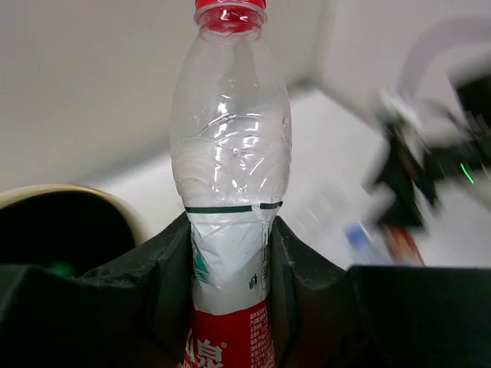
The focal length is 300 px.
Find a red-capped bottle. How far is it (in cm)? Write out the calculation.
Position in the image: (229, 138)
Edges: (175, 183), (288, 183)
Size in pixels = 288 - 175 = 113 px
Actual size ~ 5.0 cm
Distance from the camera = focal length * actual size / size in pixels = 300 * 5.0 / 113 = 13.3 cm
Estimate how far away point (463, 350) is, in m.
0.028
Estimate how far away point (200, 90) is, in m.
0.133
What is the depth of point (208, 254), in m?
0.117
